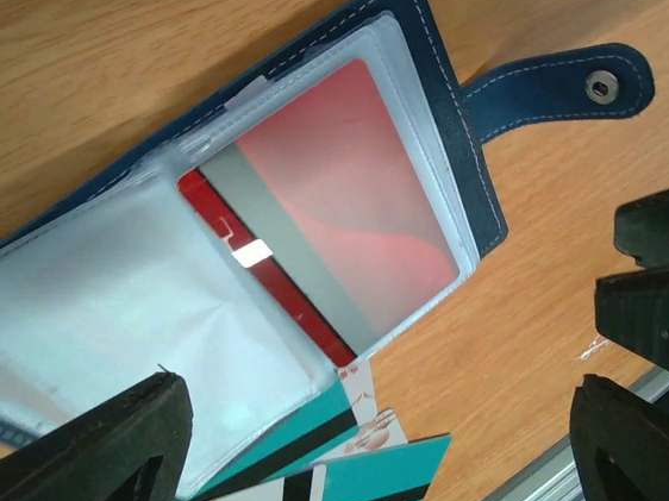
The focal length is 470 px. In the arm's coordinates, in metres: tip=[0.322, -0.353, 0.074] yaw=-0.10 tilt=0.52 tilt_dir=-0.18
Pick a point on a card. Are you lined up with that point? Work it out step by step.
Card: pixel (289, 500)
Spot straight below the gripper: (297, 283)
Gap right in the picture ≈ -0.009 m
Gap up in the picture ≈ -0.114 m
Picture right, in the arm's axes = (cos(yaw), sin(yaw)) = (cos(-0.10), sin(-0.10)) = (0.995, -0.100)
Picture up, in the arm's axes = (-sin(yaw), cos(yaw)) = (0.100, 0.995)
Move = gap right × picture right + gap up × picture up = -0.009 × (0.995, -0.100) + (-0.114) × (0.100, 0.995) = (-0.020, -0.113) m
Goal = tip + move = (0.322, -0.353) + (-0.020, -0.113) = (0.302, -0.466) m
Distance to move = √((-0.020)² + (-0.113)²) = 0.115 m
Lined up (within 0.02 m)? 0.115 ≥ 0.02, so no
